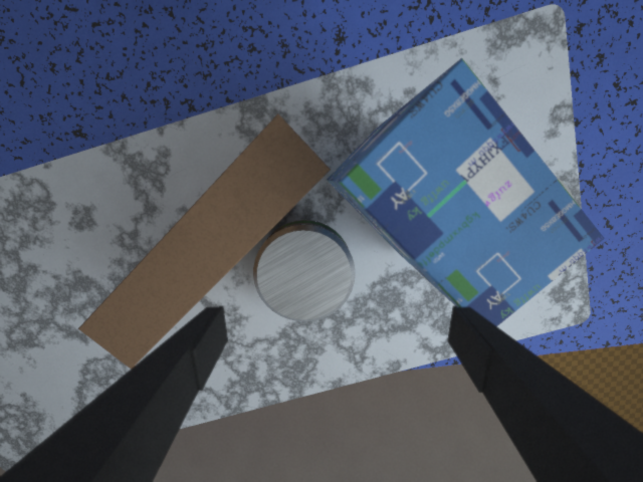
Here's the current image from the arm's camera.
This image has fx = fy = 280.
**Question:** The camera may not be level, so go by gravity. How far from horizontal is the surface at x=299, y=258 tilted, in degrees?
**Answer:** 0°

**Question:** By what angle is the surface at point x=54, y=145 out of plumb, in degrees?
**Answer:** 90°

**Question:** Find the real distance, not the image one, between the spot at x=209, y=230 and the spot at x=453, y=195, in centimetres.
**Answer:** 13.0 cm

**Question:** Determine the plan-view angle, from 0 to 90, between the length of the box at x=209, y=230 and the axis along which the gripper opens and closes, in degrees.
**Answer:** 44°

